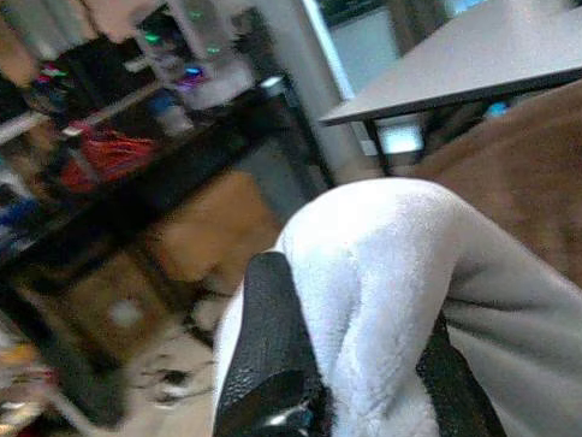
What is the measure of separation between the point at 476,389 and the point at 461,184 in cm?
56.1

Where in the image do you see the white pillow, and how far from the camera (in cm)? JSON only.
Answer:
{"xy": [396, 316], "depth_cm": 6.0}

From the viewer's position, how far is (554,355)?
0.102m

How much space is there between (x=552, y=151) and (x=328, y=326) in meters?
0.566

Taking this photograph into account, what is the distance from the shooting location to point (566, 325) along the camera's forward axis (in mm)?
105

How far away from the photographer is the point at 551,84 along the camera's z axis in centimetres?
65.7

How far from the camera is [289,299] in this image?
0.070 m

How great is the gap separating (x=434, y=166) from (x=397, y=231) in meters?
0.595

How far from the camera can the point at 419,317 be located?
0.061m

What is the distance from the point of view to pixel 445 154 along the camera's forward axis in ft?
2.087

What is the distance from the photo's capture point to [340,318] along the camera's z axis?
6.2 centimetres

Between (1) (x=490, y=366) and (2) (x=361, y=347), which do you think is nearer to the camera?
(2) (x=361, y=347)

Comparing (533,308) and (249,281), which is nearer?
(249,281)

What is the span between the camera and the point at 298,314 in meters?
0.066

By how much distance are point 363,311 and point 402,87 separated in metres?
0.925

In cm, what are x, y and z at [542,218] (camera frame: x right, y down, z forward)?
(28.3, 0.0, 54.1)

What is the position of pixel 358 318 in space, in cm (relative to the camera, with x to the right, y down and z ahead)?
(0.9, 1.3, 6.1)
